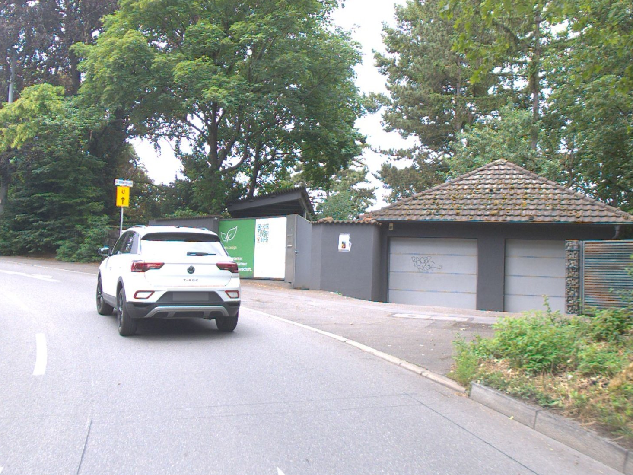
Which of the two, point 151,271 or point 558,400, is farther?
point 151,271

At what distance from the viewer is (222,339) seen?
9863 mm

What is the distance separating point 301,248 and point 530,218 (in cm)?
672

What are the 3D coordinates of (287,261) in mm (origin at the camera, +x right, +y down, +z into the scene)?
(-935, 710, 22067)

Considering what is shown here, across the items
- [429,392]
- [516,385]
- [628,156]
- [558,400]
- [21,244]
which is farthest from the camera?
[21,244]

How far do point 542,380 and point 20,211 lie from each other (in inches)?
1166

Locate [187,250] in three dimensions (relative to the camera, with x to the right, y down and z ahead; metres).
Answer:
(-1.77, 0.18, 9.53)

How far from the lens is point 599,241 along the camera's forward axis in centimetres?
1555

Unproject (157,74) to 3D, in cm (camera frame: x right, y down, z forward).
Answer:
(-496, -482, 2153)

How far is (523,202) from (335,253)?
17.7ft

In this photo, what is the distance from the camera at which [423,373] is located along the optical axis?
767cm

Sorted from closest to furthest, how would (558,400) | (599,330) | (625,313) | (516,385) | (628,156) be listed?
(558,400) → (516,385) → (599,330) → (625,313) → (628,156)

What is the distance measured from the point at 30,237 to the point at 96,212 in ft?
11.6

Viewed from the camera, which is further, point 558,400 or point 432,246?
point 432,246

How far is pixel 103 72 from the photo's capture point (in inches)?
848

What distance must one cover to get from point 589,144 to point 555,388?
60.2ft

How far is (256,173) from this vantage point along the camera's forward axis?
99.9 ft

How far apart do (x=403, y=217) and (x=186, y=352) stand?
39.1 ft

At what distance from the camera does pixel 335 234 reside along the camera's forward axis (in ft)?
64.5

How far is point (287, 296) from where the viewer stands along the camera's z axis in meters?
17.5

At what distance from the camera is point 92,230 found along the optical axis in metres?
29.4

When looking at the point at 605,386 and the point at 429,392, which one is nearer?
the point at 605,386

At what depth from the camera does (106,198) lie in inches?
1304
